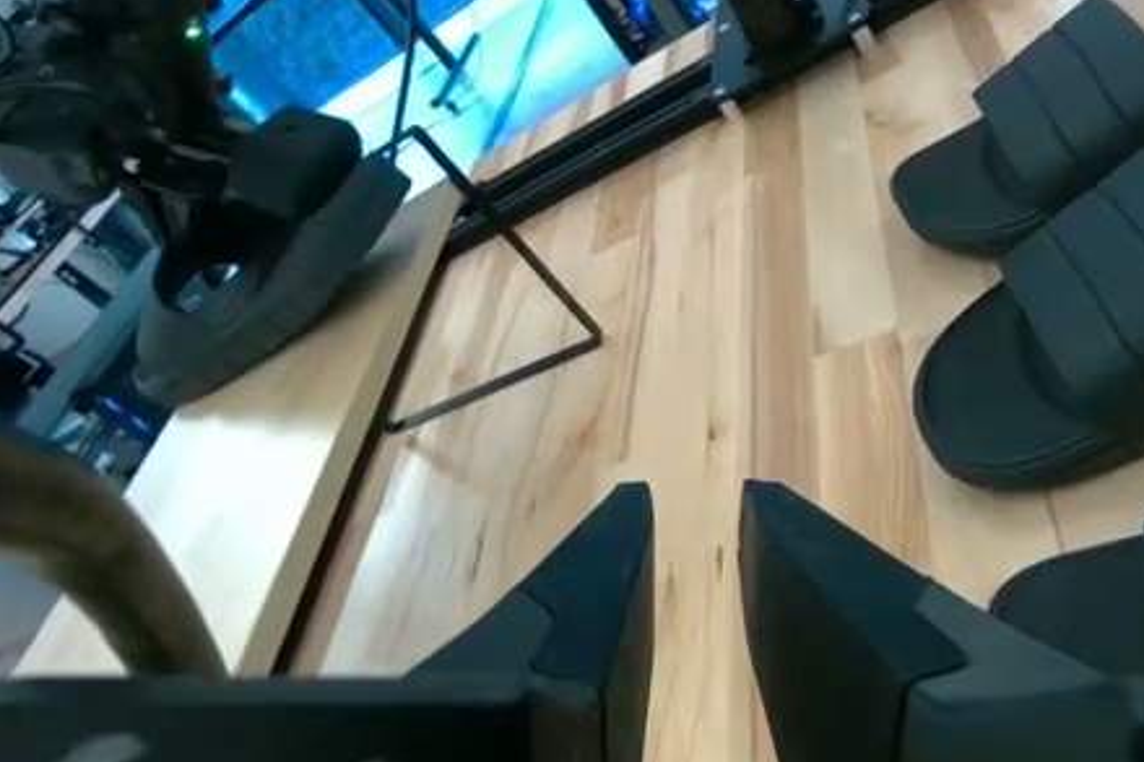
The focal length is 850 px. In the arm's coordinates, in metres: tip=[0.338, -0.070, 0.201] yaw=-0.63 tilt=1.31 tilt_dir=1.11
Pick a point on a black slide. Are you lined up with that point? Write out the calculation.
Black slide: at (269, 248)
Where the gripper would land if it went straight down: below the picture
Gap right in the picture ≈ -0.234 m
Gap up in the picture ≈ 0.302 m
Picture right, in the arm's axes = (cos(yaw), sin(yaw)) = (cos(-0.63), sin(-0.63)) = (0.808, -0.589)
Picture up, in the arm's axes = (-sin(yaw), cos(yaw)) = (0.589, 0.808)
Move = gap right · picture right + gap up · picture up = -0.234 · (0.808, -0.589) + 0.302 · (0.589, 0.808) = (-0.011, 0.382) m
Goal = tip + move = (0.338, -0.070) + (-0.011, 0.382) = (0.327, 0.312) m
Length of the move = √((-0.011)² + 0.382²) = 0.382 m
Lined up (within 0.02 m)? 0.382 ≥ 0.02, so no
